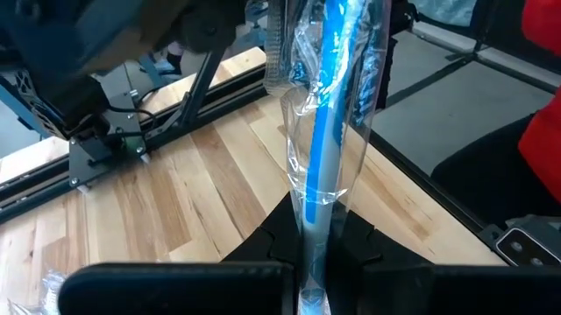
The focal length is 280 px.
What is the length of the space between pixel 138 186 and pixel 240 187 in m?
0.169

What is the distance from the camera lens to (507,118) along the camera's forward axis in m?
1.439

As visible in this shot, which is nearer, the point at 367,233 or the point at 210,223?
the point at 367,233

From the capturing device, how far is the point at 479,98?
156.3 cm

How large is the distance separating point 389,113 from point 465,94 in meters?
0.452

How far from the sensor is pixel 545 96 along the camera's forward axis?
1.482 m

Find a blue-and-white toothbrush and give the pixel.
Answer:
(326, 114)

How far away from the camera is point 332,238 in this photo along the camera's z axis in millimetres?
75

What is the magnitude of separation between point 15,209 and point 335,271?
56.9 centimetres

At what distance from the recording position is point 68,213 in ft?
1.419

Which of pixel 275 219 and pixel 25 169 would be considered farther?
pixel 25 169

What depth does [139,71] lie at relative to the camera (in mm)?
1936

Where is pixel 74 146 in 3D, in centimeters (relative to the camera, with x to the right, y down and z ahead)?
(-36.3, -2.3, 49.2)

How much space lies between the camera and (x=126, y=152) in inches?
18.15

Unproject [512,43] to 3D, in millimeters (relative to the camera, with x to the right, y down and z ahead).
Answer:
(1365, -692, 1665)

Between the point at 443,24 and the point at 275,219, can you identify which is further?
the point at 443,24

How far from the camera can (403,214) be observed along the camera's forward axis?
338mm

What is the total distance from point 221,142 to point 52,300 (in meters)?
0.301
